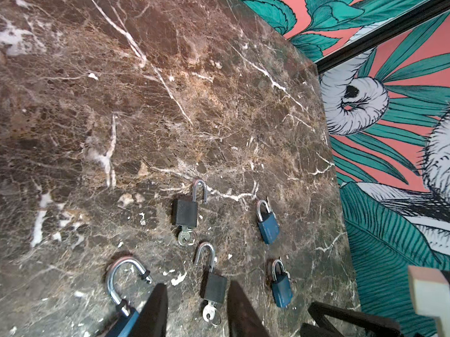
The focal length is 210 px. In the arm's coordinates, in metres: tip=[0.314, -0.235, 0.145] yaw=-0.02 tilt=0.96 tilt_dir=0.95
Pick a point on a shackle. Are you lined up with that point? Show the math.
Shackle: pixel (123, 306)
Going straight down, the gripper lands at: (98, 265)
Error right in the image ≈ 0.021 m
Error up in the image ≈ -0.032 m
Image right, in the arm's axes = (cos(yaw), sin(yaw)) = (cos(-0.02), sin(-0.02)) = (1.000, -0.020)
Image up, in the arm's axes = (-sin(yaw), cos(yaw)) = (0.020, 1.000)
Move = error right × image right + error up × image up = 0.021 × (1.000, -0.020) + (-0.032) × (0.020, 1.000) = (0.020, -0.032) m
Target = tip + move = (0.314, -0.235) + (0.020, -0.032) = (0.334, -0.267) m
Length of the move = √(0.020² + (-0.032)²) = 0.038 m
Lined up (within 0.02 m)? 0.038 ≥ 0.02, so no
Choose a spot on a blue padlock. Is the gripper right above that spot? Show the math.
Blue padlock: pixel (267, 222)
Going straight down, the gripper lands at: (98, 265)
Error right in the image ≈ 0.245 m
Error up in the image ≈ 0.041 m
Image right, in the arm's axes = (cos(yaw), sin(yaw)) = (cos(-0.02), sin(-0.02)) = (1.000, -0.020)
Image up, in the arm's axes = (-sin(yaw), cos(yaw)) = (0.020, 1.000)
Move = error right × image right + error up × image up = 0.245 × (1.000, -0.020) + 0.041 × (0.020, 1.000) = (0.246, 0.036) m
Target = tip + move = (0.314, -0.235) + (0.246, 0.036) = (0.560, -0.199) m
Length of the move = √(0.246² + 0.036²) = 0.249 m
Lined up (within 0.02 m)? 0.249 ≥ 0.02, so no
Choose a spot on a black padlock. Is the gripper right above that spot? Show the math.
Black padlock: pixel (185, 207)
Going straight down, the gripper lands at: (98, 265)
Error right in the image ≈ 0.085 m
Error up in the image ≈ 0.054 m
Image right, in the arm's axes = (cos(yaw), sin(yaw)) = (cos(-0.02), sin(-0.02)) = (1.000, -0.020)
Image up, in the arm's axes = (-sin(yaw), cos(yaw)) = (0.020, 1.000)
Move = error right × image right + error up × image up = 0.085 × (1.000, -0.020) + 0.054 × (0.020, 1.000) = (0.086, 0.052) m
Target = tip + move = (0.314, -0.235) + (0.086, 0.052) = (0.400, -0.183) m
Length of the move = √(0.086² + 0.052²) = 0.100 m
Lined up (within 0.02 m)? 0.100 ≥ 0.02, so no
